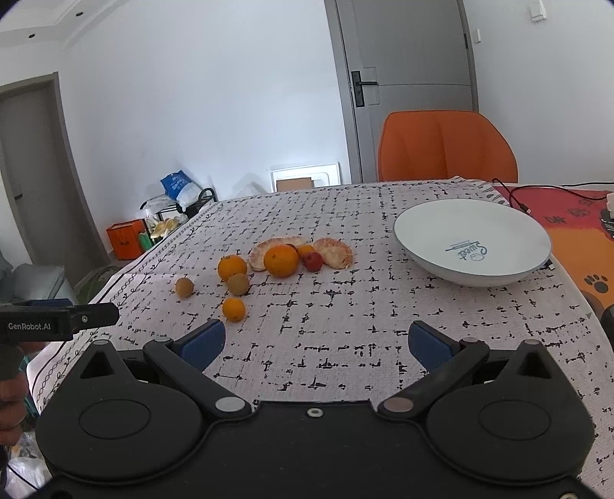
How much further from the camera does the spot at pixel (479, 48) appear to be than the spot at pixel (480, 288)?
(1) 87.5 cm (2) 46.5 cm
1
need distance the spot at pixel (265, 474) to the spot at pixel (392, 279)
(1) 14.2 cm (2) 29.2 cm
2
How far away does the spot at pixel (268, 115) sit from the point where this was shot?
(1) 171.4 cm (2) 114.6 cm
1
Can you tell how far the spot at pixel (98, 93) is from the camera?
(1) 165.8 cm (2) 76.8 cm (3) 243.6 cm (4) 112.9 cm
1
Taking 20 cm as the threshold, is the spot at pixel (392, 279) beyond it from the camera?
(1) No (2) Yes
2
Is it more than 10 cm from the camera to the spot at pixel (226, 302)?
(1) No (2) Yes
2
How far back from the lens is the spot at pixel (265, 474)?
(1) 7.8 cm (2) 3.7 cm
2
